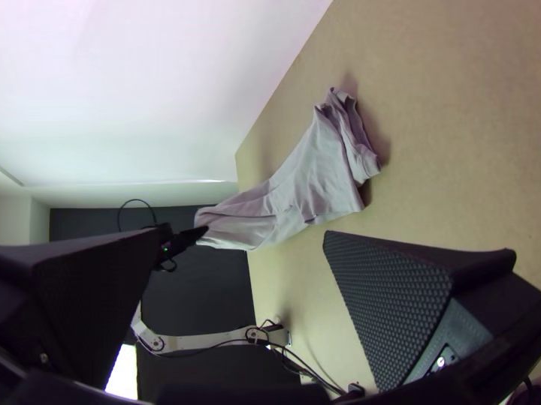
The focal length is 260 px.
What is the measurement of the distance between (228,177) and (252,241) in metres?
0.703

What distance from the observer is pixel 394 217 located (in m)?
0.337

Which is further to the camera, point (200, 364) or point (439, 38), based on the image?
point (200, 364)

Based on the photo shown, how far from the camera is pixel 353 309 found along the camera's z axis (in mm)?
90

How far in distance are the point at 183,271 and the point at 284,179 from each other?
1425 mm

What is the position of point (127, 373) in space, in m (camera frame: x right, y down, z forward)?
(-0.716, 0.953, 0.999)

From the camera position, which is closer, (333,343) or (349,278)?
(349,278)

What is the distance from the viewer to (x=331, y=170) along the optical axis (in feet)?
1.427

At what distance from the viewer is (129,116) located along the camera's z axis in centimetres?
68.0

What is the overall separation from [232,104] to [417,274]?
75.3cm

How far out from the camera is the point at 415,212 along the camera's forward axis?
301mm

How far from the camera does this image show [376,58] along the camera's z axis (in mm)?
321

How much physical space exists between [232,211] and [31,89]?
0.704 m

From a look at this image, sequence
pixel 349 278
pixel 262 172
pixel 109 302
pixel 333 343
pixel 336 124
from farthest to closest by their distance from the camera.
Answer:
pixel 262 172 > pixel 333 343 > pixel 336 124 > pixel 349 278 > pixel 109 302

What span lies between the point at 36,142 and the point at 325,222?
103.4cm

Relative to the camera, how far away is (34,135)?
2.016 ft

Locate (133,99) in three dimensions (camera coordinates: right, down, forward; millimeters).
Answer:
(-380, -283, 604)

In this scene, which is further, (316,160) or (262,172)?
(262,172)

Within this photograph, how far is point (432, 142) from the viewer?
0.263 metres

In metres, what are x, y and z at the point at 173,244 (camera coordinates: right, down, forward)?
(-0.274, 0.127, 0.696)

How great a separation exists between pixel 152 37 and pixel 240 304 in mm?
1820

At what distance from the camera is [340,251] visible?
3.98 inches

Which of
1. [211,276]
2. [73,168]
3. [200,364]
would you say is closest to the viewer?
[73,168]
